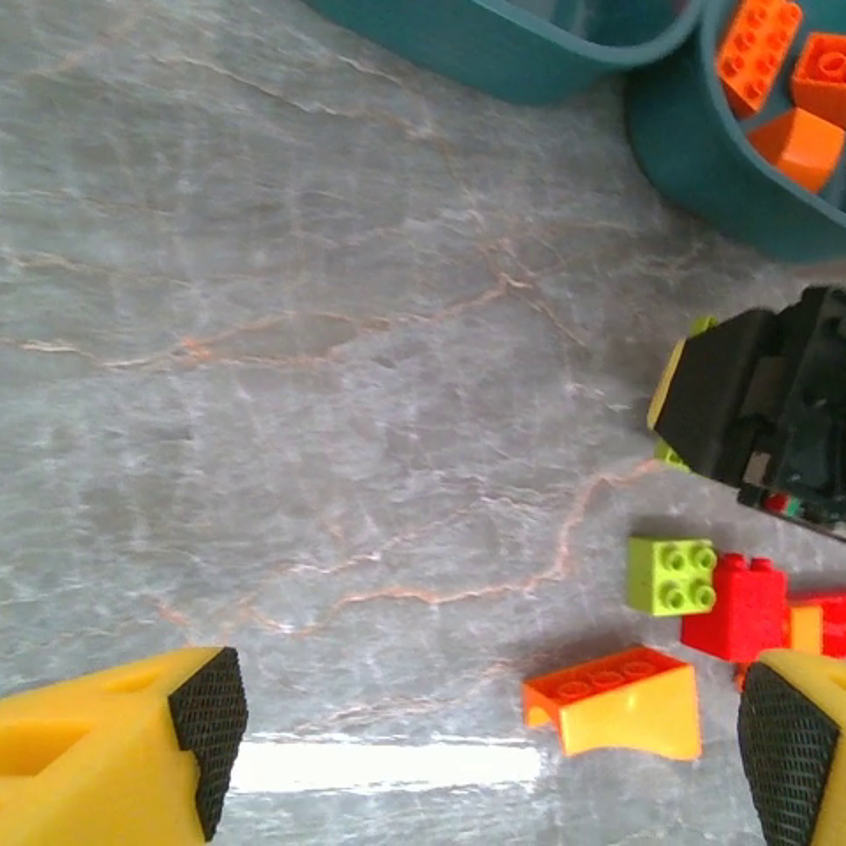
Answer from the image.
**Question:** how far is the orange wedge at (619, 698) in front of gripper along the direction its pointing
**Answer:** about 12.6 cm

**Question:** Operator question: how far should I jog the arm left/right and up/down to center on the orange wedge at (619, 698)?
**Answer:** right 5.0 cm / down 14.0 cm

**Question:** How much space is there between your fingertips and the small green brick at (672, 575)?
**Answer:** about 21.8 cm

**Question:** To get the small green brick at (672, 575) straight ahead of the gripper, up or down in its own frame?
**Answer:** down

